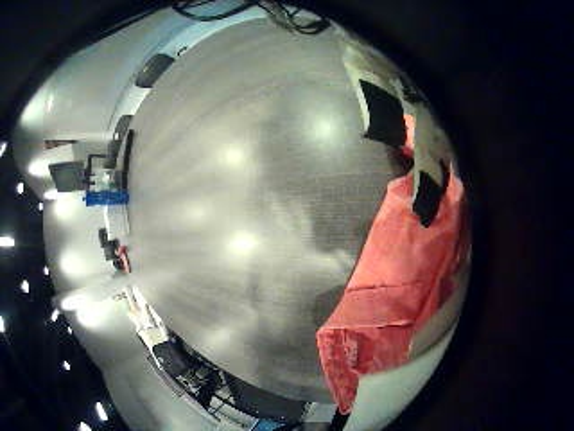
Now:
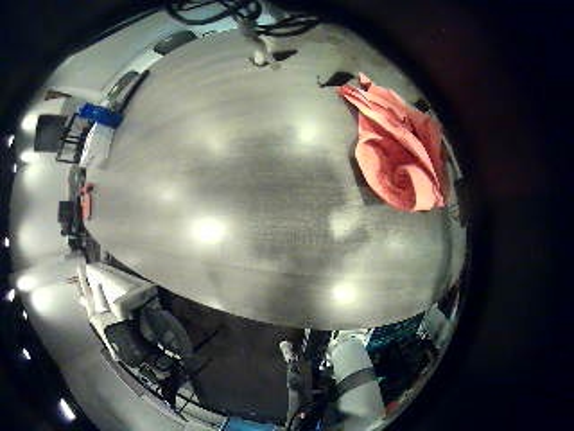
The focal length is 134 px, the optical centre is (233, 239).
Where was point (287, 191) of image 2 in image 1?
[253, 337]
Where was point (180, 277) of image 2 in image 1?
[200, 348]
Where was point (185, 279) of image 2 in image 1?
[203, 350]
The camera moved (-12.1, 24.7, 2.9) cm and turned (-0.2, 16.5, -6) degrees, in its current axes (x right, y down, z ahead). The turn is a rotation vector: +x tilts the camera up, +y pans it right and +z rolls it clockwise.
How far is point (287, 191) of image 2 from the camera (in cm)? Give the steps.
In image 1: (253, 337)
Lens distortion: too large to triangulate
Depth ≈ 18.0 cm
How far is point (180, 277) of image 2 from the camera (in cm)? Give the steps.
In image 1: (200, 348)
Lens distortion: too large to triangulate
Depth ≈ 26.9 cm
